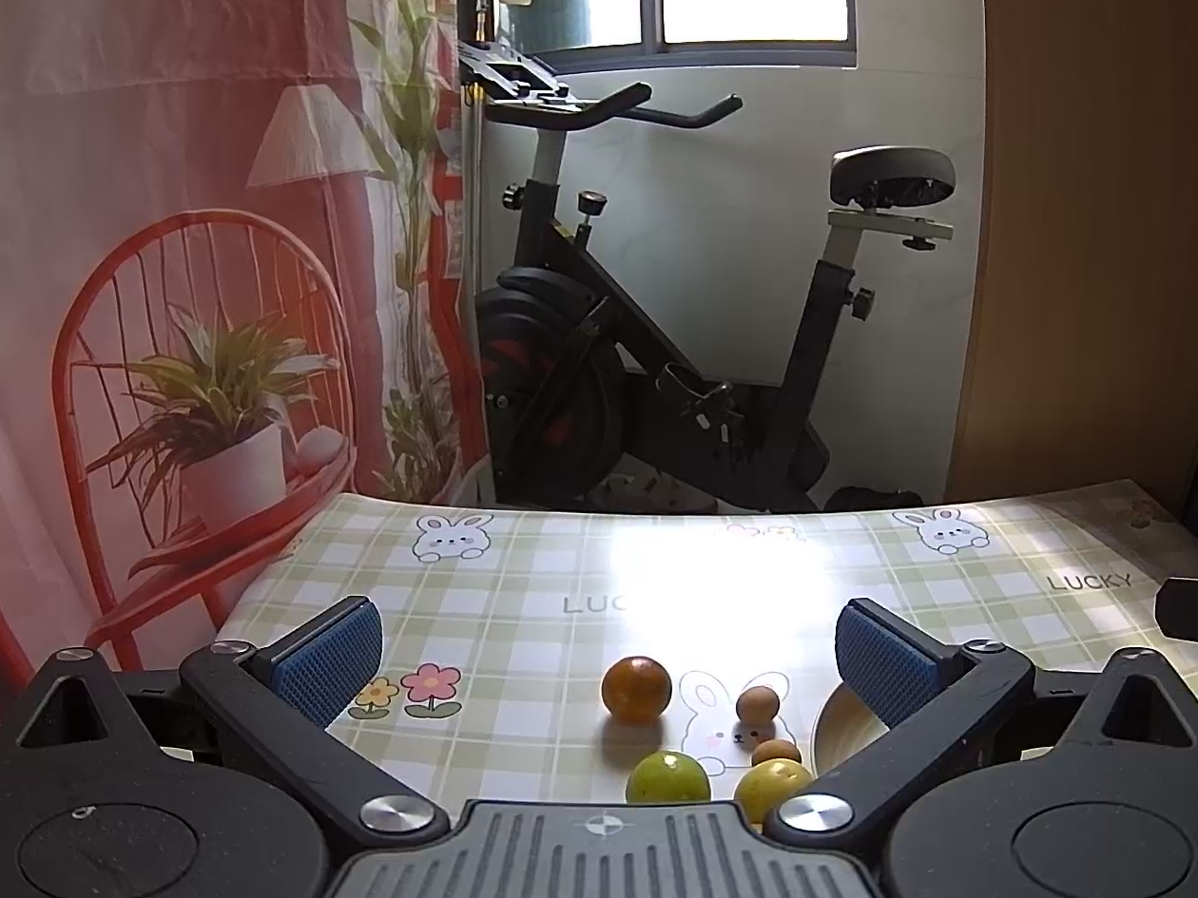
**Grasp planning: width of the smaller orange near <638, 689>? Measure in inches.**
1.7 inches

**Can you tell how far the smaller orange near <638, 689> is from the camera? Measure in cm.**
41.0 centimetres

